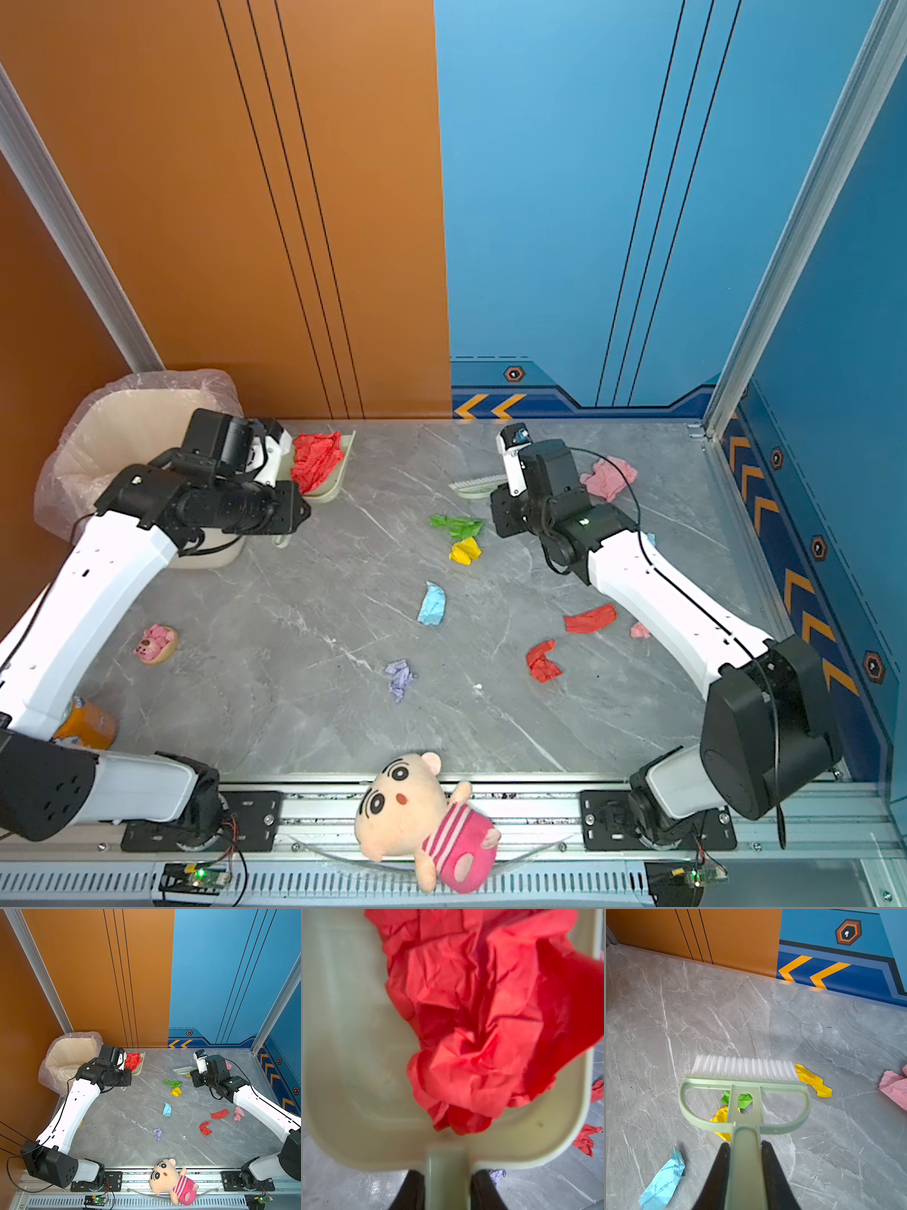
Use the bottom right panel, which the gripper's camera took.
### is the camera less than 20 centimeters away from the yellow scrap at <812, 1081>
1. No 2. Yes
1. No

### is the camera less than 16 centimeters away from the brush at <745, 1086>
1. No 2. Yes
2. Yes

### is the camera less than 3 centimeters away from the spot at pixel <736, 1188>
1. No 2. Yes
1. No

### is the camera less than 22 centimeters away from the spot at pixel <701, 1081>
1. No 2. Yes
2. Yes

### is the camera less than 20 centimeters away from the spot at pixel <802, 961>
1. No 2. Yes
1. No

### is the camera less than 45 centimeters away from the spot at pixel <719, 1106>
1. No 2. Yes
2. Yes

